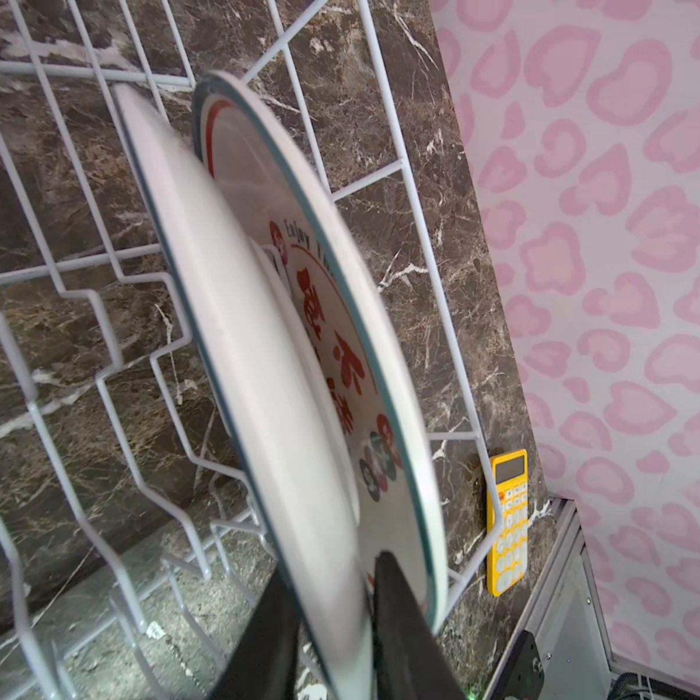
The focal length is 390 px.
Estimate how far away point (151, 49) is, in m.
0.235
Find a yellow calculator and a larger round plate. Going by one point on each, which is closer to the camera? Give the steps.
Yellow calculator: pixel (506, 562), depth ≈ 43.6 cm
Larger round plate: pixel (366, 356), depth ≈ 7.5 cm
Depths: 7.5 < 43.6
Answer: larger round plate
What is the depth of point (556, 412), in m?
0.590
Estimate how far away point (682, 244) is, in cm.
43.2
